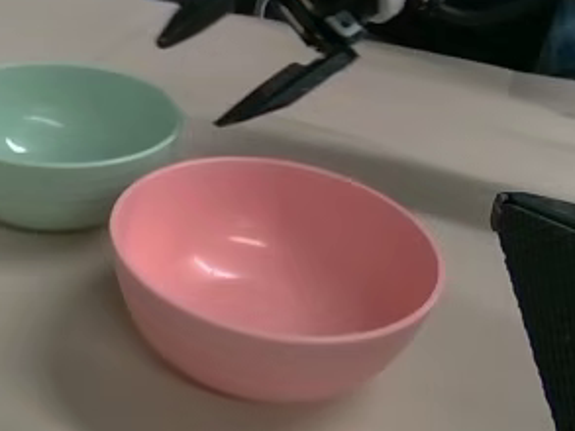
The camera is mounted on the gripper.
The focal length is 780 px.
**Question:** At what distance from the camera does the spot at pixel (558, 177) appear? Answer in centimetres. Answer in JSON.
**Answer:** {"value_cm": 54.3}

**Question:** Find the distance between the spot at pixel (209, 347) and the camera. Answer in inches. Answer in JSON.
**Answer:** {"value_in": 10.8}

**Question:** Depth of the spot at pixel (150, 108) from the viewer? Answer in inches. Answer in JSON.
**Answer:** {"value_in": 16.8}

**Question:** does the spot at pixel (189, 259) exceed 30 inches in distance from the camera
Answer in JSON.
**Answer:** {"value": false}

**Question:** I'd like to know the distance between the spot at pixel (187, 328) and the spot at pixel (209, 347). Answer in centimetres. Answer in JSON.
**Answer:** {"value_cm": 1.0}

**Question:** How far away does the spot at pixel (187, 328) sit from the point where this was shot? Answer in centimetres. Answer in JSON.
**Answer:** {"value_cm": 27.1}

